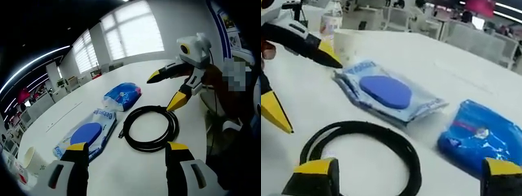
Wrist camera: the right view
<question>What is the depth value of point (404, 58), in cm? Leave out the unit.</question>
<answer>56.8</answer>
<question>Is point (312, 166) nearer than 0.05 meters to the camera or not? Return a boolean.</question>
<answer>false</answer>
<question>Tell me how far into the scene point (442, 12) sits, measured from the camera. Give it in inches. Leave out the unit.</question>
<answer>136.7</answer>
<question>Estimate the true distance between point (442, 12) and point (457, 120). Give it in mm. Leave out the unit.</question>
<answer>3947</answer>
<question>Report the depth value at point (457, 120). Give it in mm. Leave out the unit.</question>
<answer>224</answer>
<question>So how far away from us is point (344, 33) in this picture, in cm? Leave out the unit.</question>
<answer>36.6</answer>
